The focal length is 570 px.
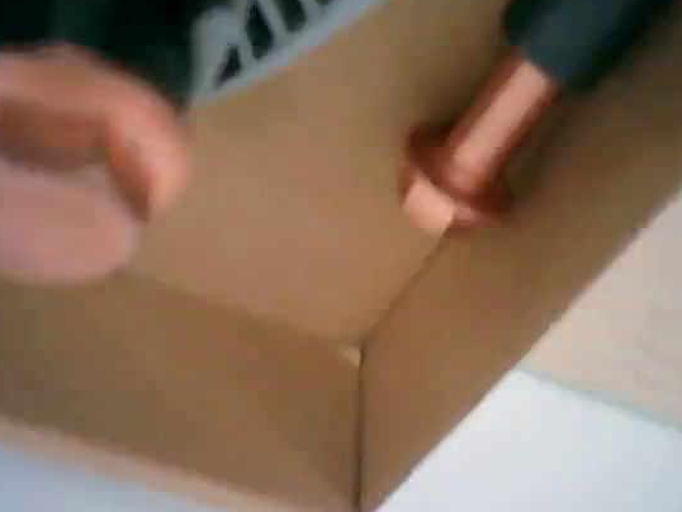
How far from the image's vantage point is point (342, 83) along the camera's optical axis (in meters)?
0.150

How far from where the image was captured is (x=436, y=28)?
141mm

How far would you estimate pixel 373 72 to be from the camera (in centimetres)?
14.8

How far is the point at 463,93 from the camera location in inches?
5.89

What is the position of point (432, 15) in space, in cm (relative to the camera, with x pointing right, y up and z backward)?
(2.2, 5.7, -13.9)

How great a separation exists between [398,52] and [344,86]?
0.053 feet

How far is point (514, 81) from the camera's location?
12.9 cm

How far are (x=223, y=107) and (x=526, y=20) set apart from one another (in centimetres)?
7.9

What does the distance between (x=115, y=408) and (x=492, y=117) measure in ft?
0.397

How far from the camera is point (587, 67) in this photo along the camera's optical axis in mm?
124

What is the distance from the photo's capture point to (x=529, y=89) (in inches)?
5.06

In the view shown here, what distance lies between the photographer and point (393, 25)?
0.141 m

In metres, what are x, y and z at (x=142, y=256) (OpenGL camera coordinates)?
(-0.065, 0.000, -0.188)

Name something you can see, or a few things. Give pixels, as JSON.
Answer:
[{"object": "box wall", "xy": [520, 307]}]
